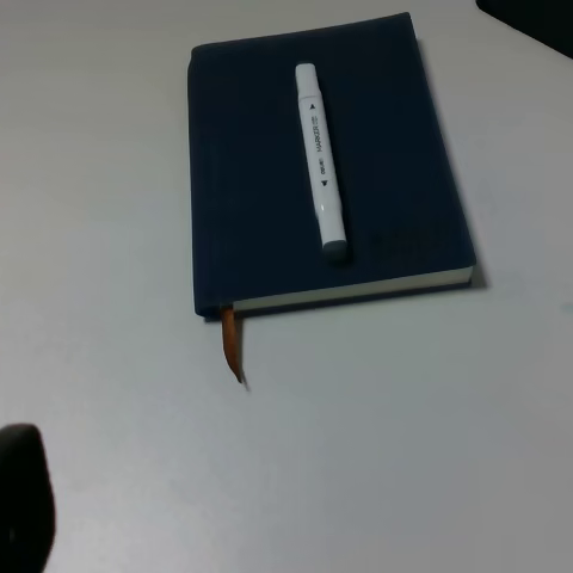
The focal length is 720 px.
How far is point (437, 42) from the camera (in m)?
0.519
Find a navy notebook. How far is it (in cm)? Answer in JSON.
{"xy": [258, 257], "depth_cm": 40.4}
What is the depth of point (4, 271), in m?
0.434
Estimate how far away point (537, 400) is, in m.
0.368
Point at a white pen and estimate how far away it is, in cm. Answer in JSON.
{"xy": [321, 170], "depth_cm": 41.8}
